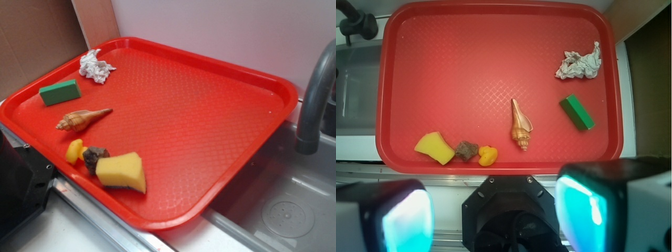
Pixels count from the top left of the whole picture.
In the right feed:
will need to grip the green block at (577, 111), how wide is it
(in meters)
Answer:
approximately 0.029m
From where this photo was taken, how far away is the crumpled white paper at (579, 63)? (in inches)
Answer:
approximately 10.4in
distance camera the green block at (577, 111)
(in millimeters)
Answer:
approximately 260mm
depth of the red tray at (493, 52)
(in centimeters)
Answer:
approximately 29.5cm
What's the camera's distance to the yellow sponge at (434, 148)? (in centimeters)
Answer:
approximately 26.6cm
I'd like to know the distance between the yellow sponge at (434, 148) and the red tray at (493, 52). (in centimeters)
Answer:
approximately 18.7cm
